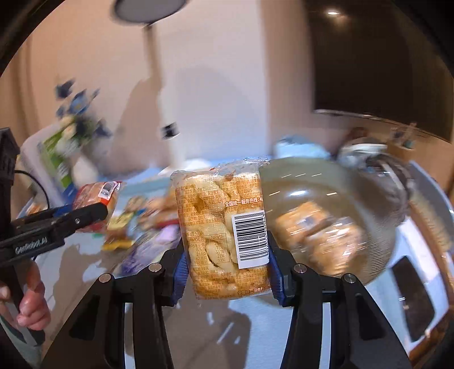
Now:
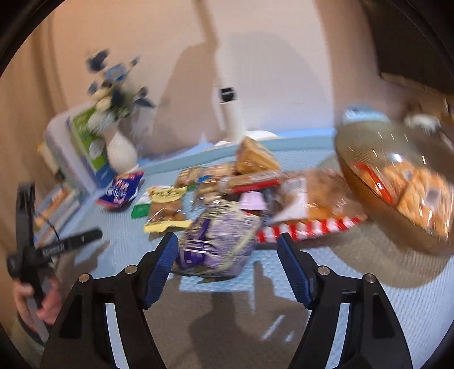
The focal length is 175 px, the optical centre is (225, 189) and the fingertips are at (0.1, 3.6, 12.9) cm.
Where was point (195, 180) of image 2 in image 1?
[138, 209]
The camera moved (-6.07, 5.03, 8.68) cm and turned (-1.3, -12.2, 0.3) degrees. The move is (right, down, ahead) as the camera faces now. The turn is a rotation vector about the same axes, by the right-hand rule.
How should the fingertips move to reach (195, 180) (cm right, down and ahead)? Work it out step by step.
In image 1: (138, 209)
Lens distortion: too large to triangulate
Estimated depth ≈ 29.0 cm
Right of the camera = (x - centre x) × depth / focal length = (195 - 225) × 29.0 / 175 = -5.0 cm
Down from the camera = (y - centre y) × depth / focal length = (180 - 189) × 29.0 / 175 = -1.5 cm
From the fingertips = (right, down, depth) - fingertips = (-5.0, -1.5, 29.0) - (0.1, 3.6, 12.9) = (-5.1, -5.1, 16.1) cm
If I closed now, would that point be between the fingertips? no
